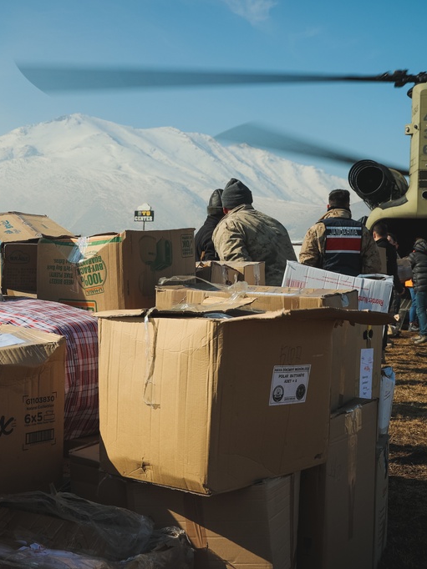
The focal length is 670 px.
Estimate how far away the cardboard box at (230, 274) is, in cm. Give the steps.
Edge pixels: (195, 272), (264, 274)
Physical span ≈ 39.1 cm
Span in pixels = √((264 - 195)² + (274 - 272)²) = 69 px
Depth = focal length · physical span / span in pixels = 670 · 39.1 / 69 = 379.7 cm
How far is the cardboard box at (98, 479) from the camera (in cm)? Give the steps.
Edge pixels: (97, 442), (97, 502)
Physical span ≈ 20.1 cm
Span in pixels = 502 - 442 = 60 px
Depth = focal length · physical span / span in pixels = 670 · 20.1 / 60 = 224.5 cm
